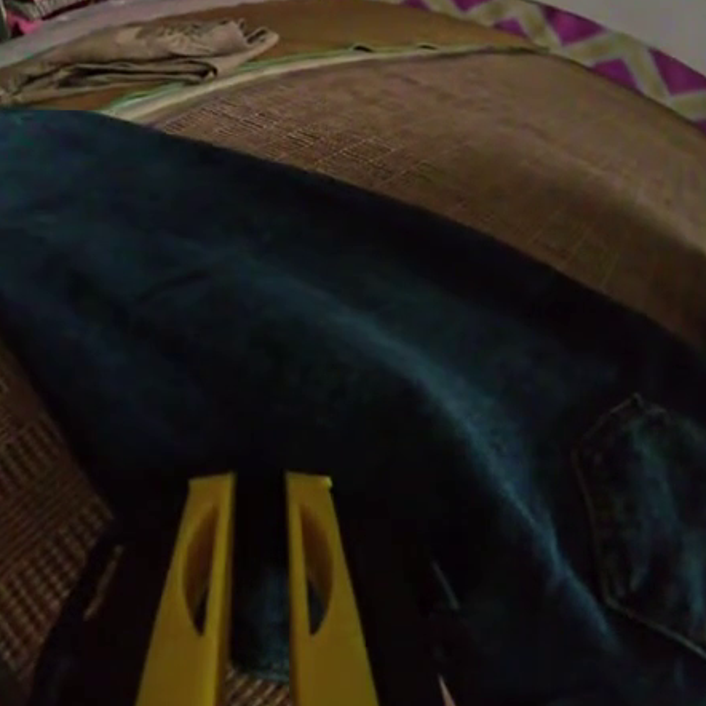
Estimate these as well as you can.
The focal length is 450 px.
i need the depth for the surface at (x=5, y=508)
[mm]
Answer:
Roughly 185 mm.
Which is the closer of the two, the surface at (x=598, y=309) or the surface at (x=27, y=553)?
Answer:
The surface at (x=27, y=553).
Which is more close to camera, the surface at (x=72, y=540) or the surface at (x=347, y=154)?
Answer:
The surface at (x=72, y=540).
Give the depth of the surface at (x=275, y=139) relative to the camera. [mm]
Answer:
Roughly 504 mm.
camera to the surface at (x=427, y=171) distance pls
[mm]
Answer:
Roughly 482 mm.
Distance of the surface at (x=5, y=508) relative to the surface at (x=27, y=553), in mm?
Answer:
Roughly 33 mm.
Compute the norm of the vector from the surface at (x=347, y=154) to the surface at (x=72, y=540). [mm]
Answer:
Roughly 456 mm.
